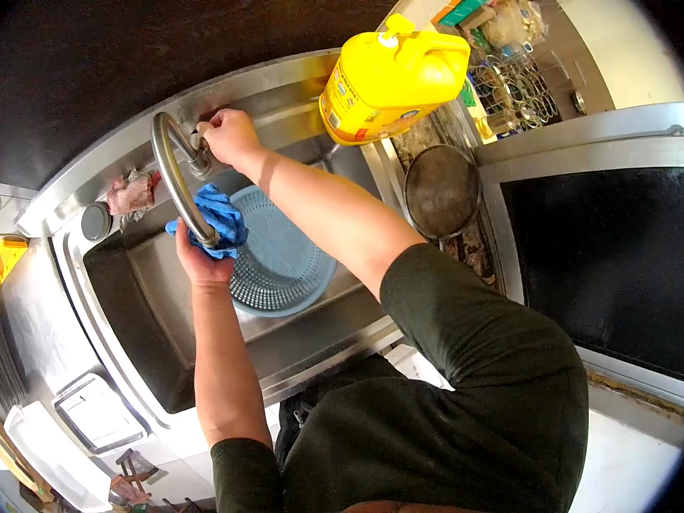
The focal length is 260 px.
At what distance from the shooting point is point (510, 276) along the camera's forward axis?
597mm

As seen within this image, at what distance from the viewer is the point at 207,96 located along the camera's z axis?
1.032ft

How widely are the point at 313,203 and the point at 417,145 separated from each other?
38.3cm

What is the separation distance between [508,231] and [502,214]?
45mm

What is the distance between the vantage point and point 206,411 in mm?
259

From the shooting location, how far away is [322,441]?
0.280m

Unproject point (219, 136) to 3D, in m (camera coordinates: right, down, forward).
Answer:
(-0.173, -0.174, 0.320)

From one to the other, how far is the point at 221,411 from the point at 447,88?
547 millimetres

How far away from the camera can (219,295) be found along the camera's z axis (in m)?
0.351

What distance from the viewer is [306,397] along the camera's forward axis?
519mm

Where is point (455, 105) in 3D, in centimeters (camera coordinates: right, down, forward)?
(29.2, -38.0, 54.2)

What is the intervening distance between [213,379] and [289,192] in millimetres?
259

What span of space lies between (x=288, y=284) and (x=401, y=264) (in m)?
0.534

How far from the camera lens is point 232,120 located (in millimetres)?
320

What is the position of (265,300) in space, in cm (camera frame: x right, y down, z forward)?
(-20.3, 11.5, 66.9)

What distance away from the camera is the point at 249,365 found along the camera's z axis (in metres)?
0.327

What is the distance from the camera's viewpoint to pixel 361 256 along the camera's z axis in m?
0.297

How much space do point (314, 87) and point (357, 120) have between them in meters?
0.164
